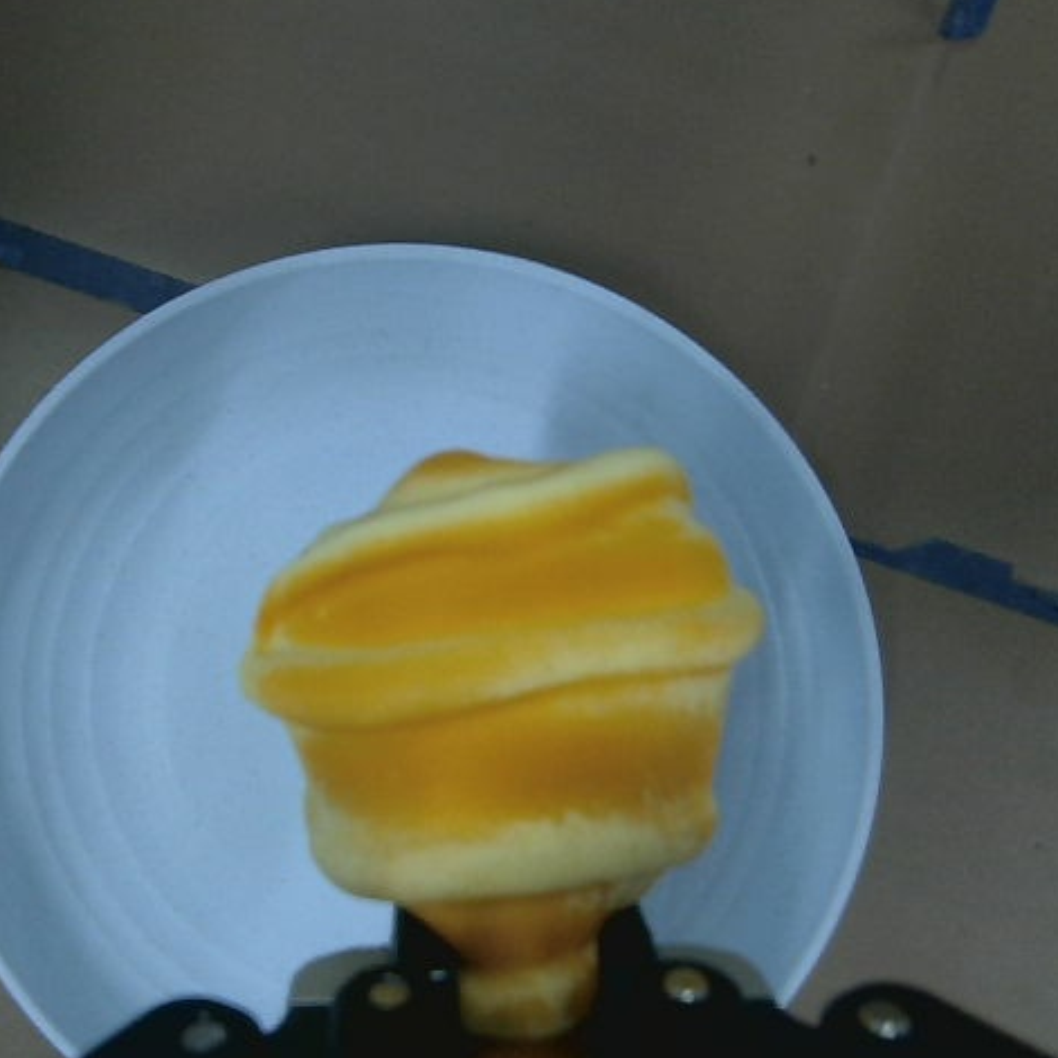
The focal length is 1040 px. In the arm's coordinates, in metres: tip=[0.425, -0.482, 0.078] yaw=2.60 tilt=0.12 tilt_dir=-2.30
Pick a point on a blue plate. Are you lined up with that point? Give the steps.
Blue plate: pixel (108, 661)
Where the gripper would land: (506, 901)
Gap right in the picture: about -0.083 m
Gap up in the picture: about 0.029 m
Picture right, in the arm's axes = (cos(yaw), sin(yaw)) = (cos(2.60), sin(2.60)) = (-0.857, 0.516)
Picture up, in the arm's axes = (-sin(yaw), cos(yaw)) = (-0.516, -0.857)
Move = gap right * picture right + gap up * picture up = -0.083 * (-0.857, 0.516) + 0.029 * (-0.516, -0.857) = (0.056, -0.068) m
New position = tip + move = (0.425, -0.482) + (0.056, -0.068) = (0.481, -0.550) m
Distance to move = sqrt(0.056^2 + (-0.068)^2) = 0.088 m
Lined up (within 0.02 m)? 0.088 >= 0.02, so no
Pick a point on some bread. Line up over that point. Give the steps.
Bread: pixel (504, 708)
Where the gripper would land: (506, 901)
Gap right in the picture: about -0.003 m
Gap up in the picture: about 0.037 m
Picture right, in the arm's axes = (cos(yaw), sin(yaw)) = (cos(2.60), sin(2.60)) = (-0.857, 0.516)
Picture up, in the arm's axes = (-sin(yaw), cos(yaw)) = (-0.516, -0.857)
Move = gap right * picture right + gap up * picture up = -0.003 * (-0.857, 0.516) + 0.037 * (-0.516, -0.857) = (-0.017, -0.033) m
New position = tip + move = (0.425, -0.482) + (-0.017, -0.033) = (0.408, -0.515) m
Distance to move = sqrt((-0.017)^2 + (-0.033)^2) = 0.037 m
Already lined up (within 0.02 m)? 0.037 >= 0.02, so no
